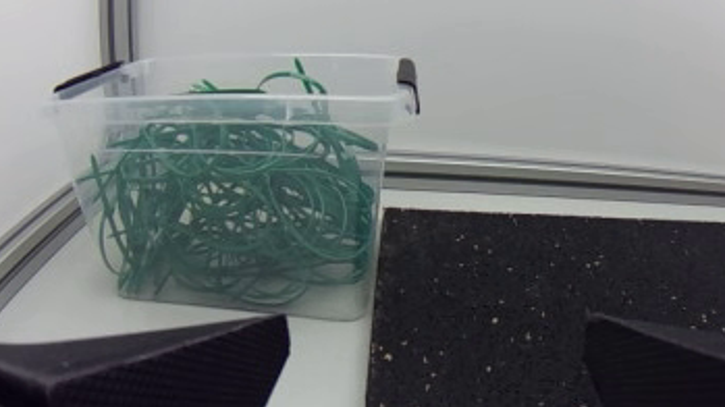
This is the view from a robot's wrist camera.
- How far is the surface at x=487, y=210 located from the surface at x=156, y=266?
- Around 36.5 cm.
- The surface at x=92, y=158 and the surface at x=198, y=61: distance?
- Around 16.8 cm.
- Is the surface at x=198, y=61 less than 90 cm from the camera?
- Yes.
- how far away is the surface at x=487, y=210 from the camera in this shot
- Around 53.7 cm.
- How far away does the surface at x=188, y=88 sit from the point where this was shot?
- Around 43.8 cm.
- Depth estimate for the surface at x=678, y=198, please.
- Around 55.7 cm.
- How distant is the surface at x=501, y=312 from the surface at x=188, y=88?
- Around 35.6 cm.
